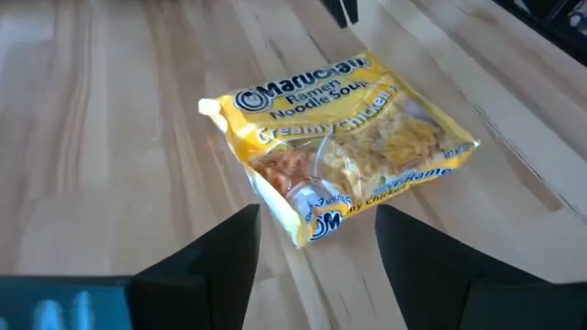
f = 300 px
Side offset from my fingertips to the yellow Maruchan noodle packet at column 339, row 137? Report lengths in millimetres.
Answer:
right 14 mm
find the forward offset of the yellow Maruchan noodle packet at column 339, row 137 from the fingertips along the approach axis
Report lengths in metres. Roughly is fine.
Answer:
0.06 m
